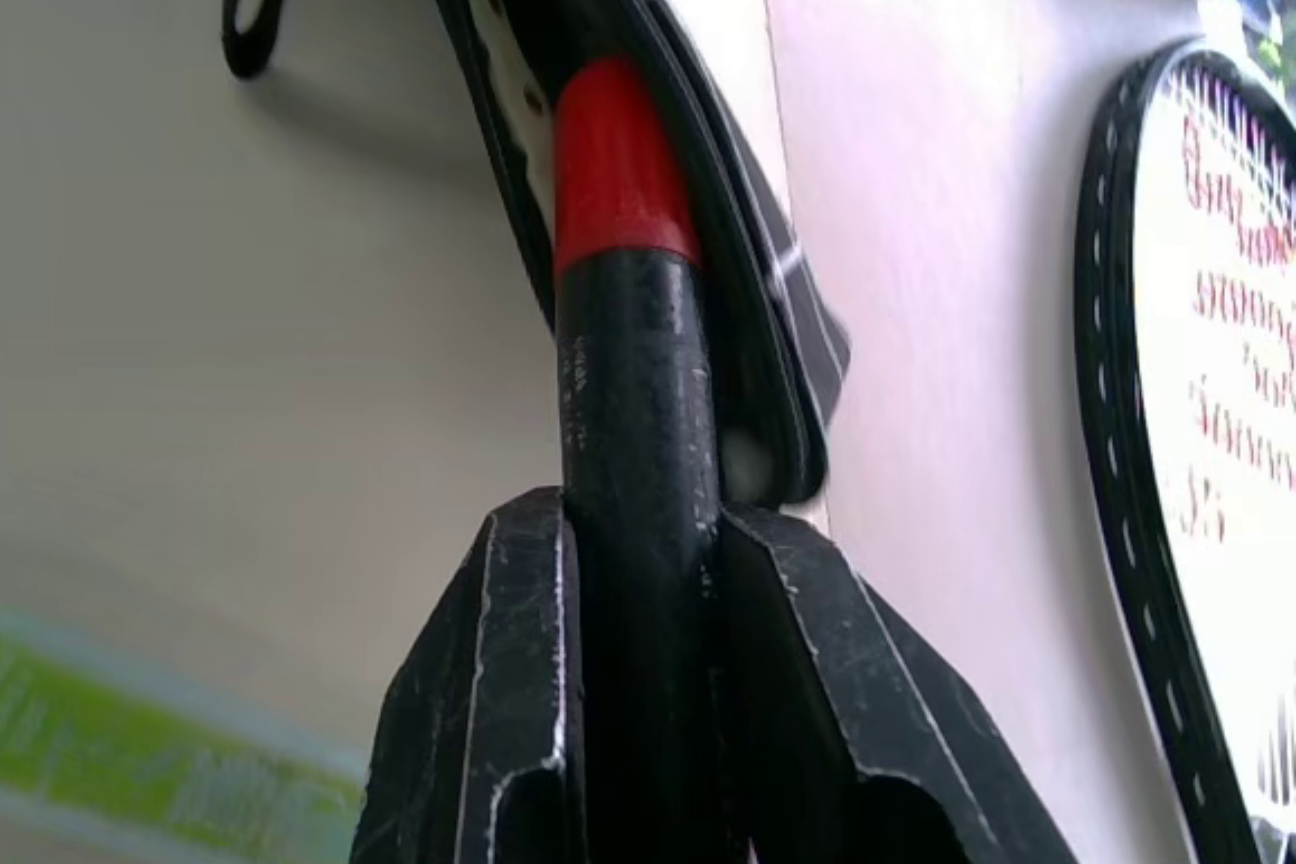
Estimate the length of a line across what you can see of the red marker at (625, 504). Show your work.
Real span ≈ 1.5 cm
Edge pixels: (566, 508), (718, 498)
Apparent span = √((718 - 566)² + (508 - 498)²) = 152 px
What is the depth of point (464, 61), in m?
0.134
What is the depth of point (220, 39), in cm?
16.0
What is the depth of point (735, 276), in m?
0.107
